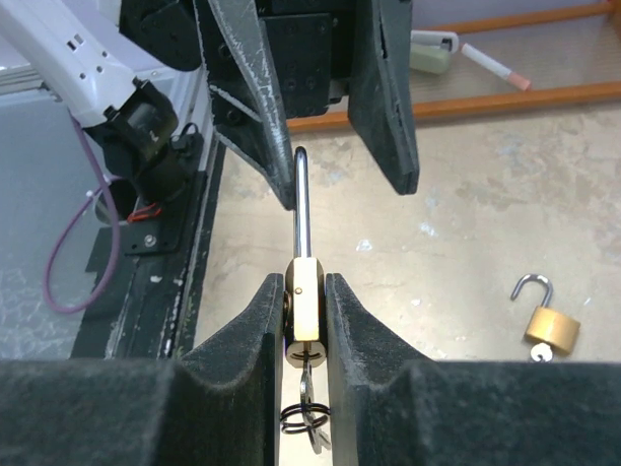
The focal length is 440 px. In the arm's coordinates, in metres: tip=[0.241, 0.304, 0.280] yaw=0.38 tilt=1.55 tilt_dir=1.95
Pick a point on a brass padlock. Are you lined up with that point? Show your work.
Brass padlock: pixel (551, 330)
Spot straight below the gripper: (305, 281)
Error right in the image ≈ 0.161 m
Error up in the image ≈ 0.084 m (as if seen from straight overhead; perspective puts the point's pixel below the landing spot)
Image right, in the arm's axes = (cos(yaw), sin(yaw)) = (cos(0.38), sin(0.38)) = (0.929, 0.371)
Image up, in the arm's axes = (-sin(yaw), cos(yaw)) = (-0.371, 0.929)
Move = error right * image right + error up * image up = 0.161 * (0.929, 0.371) + 0.084 * (-0.371, 0.929) = (0.118, 0.138) m
New position = tip + move = (0.241, 0.304) + (0.118, 0.138) = (0.359, 0.442) m
Distance to move = sqrt(0.118^2 + 0.138^2) = 0.182 m
Lined up (within 0.02 m)? 0.182 >= 0.02, so no
